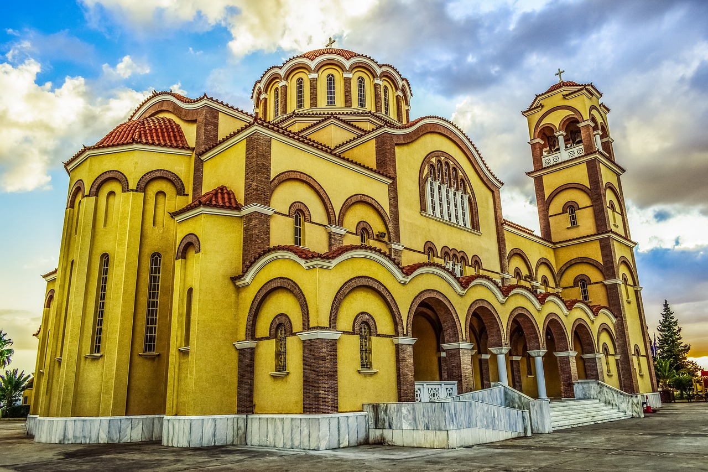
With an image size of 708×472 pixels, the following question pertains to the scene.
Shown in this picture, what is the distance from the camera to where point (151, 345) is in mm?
17844

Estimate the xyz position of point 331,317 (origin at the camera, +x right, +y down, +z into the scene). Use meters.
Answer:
(-0.59, 2.14, 14.66)

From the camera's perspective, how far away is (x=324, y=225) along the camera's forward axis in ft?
62.8

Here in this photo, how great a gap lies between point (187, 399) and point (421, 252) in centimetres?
1084

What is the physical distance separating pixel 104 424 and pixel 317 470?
9128 millimetres

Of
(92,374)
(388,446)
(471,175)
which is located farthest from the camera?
(471,175)

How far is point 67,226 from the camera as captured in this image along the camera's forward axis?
64.5 feet

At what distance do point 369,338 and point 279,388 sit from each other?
2.83m

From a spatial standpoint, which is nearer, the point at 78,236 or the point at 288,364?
the point at 288,364

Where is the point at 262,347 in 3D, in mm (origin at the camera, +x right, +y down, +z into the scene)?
(-2601, 3174, 15789)

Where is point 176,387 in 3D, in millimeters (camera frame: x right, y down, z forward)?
(-5096, 4341, 15977)

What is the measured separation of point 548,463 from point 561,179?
2523 cm

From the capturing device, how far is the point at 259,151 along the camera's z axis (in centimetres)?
1747

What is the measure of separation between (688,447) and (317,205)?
40.8 feet

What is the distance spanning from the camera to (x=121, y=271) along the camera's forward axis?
17.8 meters

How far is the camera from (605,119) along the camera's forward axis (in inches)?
1361

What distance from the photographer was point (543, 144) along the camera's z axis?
114 ft

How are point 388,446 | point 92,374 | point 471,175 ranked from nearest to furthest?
point 388,446
point 92,374
point 471,175

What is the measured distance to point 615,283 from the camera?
96.7 ft

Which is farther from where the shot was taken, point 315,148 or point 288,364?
point 315,148

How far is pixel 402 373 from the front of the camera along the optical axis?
16.1 m

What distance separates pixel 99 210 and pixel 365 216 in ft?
30.4

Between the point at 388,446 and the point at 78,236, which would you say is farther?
the point at 78,236
